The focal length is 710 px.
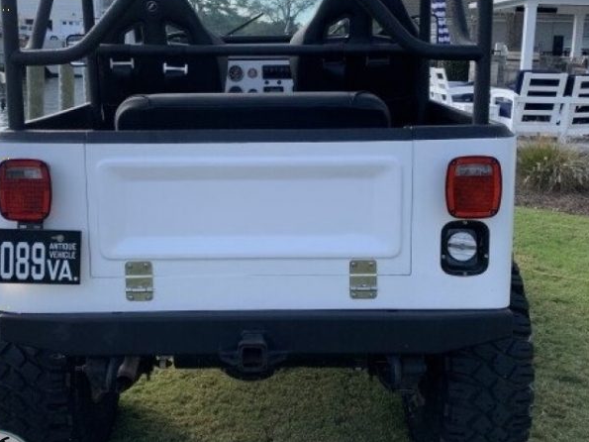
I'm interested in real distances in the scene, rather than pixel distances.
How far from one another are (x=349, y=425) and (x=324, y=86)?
1.53m

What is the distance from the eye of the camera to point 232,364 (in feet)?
7.39

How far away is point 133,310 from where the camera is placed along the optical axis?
7.44ft

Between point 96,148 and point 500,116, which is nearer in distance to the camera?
point 96,148

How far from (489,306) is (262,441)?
1.24 meters

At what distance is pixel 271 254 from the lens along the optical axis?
7.33 feet

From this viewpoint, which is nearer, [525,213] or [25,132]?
[25,132]

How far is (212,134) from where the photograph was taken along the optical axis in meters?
2.18

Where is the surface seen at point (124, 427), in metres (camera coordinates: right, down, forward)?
(-0.73, 0.88, 3.11)

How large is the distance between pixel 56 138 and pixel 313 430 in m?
1.69

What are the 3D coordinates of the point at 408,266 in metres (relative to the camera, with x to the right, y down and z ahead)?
(0.35, 0.14, 2.24)

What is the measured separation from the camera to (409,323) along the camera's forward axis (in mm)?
2234

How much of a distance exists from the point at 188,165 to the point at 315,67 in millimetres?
1360

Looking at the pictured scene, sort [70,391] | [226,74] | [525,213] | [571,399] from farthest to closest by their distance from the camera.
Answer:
1. [525,213]
2. [226,74]
3. [571,399]
4. [70,391]

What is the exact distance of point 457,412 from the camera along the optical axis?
2556 millimetres

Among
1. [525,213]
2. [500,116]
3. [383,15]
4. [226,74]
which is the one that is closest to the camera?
[383,15]

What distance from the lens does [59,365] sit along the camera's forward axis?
8.16 ft

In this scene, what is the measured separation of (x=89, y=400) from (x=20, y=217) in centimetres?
88

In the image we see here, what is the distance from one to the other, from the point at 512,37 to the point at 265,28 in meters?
27.6

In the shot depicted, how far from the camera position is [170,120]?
2325 mm

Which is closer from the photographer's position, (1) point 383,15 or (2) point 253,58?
(1) point 383,15

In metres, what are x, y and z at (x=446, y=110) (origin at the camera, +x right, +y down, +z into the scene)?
(0.69, -0.50, 3.24)

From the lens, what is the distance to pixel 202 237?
223cm
